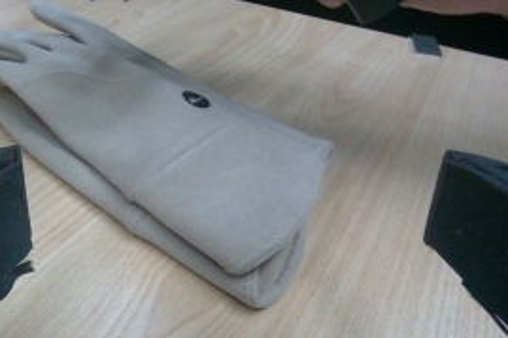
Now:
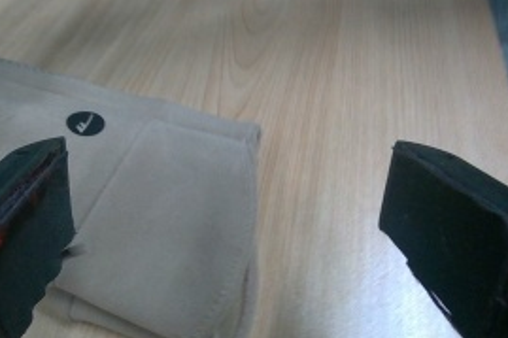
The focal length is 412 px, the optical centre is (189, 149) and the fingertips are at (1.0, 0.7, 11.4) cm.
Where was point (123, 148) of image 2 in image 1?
[220, 123]
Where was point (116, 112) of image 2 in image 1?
[220, 103]
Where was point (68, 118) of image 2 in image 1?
[184, 91]
